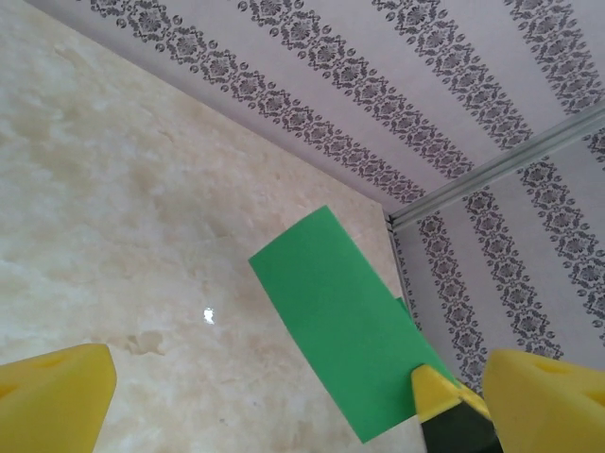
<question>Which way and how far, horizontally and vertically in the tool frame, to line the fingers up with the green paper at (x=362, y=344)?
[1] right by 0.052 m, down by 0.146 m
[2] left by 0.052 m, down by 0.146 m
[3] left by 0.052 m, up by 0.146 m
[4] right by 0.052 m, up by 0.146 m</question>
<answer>[1]</answer>
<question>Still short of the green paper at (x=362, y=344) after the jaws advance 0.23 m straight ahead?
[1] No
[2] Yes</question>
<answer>[1]</answer>
